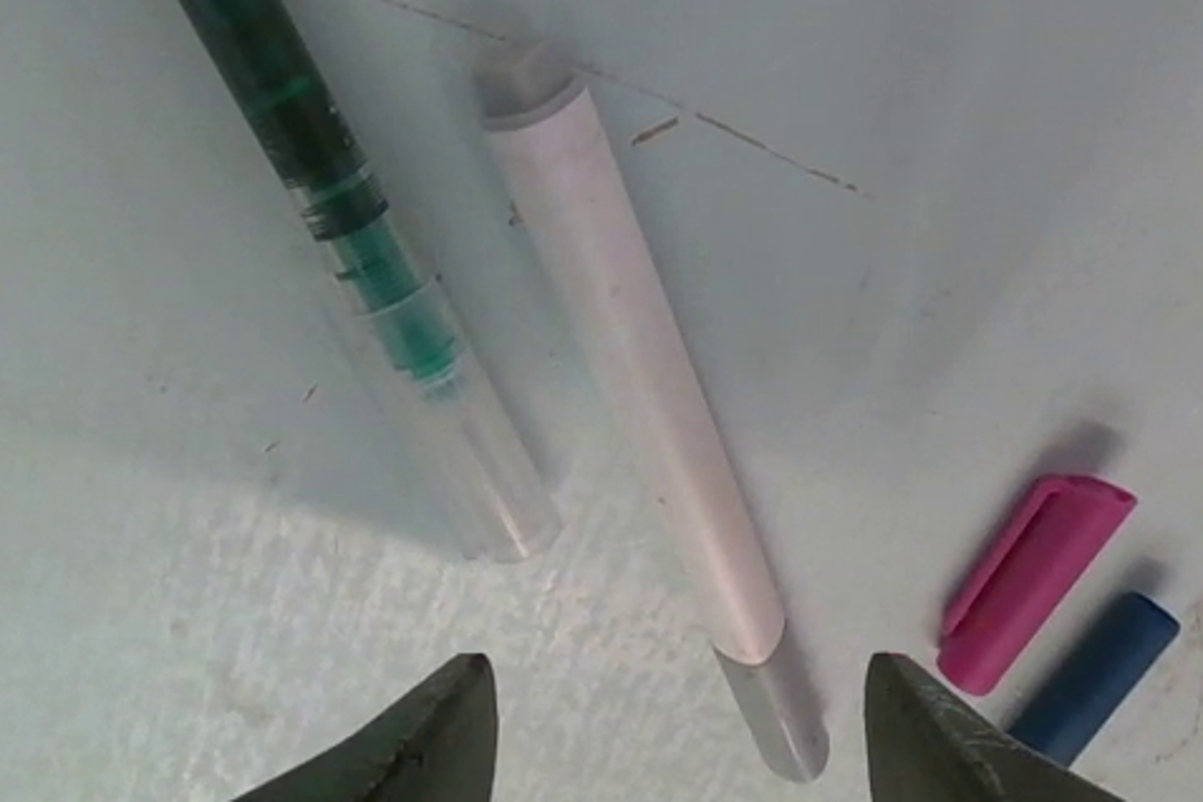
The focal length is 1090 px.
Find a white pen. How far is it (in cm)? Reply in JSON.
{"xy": [551, 147], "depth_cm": 13.2}
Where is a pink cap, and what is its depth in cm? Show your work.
Location: (1070, 513)
Endpoints: (988, 547), (1058, 602)
Apparent size = √((1058 − 988)² + (602 − 547)²) = 89 px
Actual size ≈ 1.4 cm
Distance = focal length × actual size ÷ apparent size = 1090 × 1.4 ÷ 89 = 17.1 cm
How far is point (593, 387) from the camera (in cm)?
15.2
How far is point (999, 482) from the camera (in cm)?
17.6
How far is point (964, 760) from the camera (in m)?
0.104
